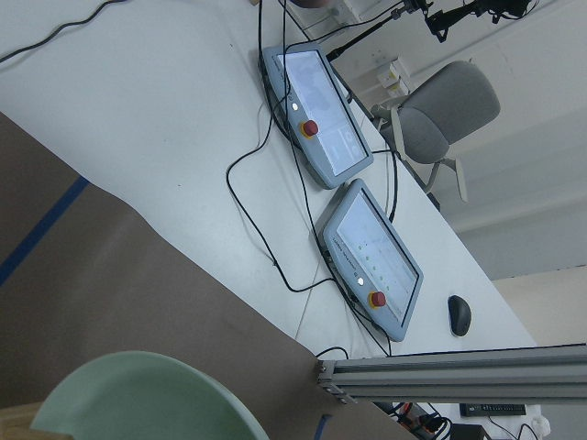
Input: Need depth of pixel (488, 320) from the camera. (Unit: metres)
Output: About 1.338 m
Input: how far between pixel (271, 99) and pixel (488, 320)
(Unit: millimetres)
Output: About 998 mm
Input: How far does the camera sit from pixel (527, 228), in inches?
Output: About 95.5 in
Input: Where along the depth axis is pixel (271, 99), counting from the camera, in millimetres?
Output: About 811 mm
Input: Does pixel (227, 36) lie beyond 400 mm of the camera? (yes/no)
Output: Yes
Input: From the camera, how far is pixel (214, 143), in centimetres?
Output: About 68.0 cm
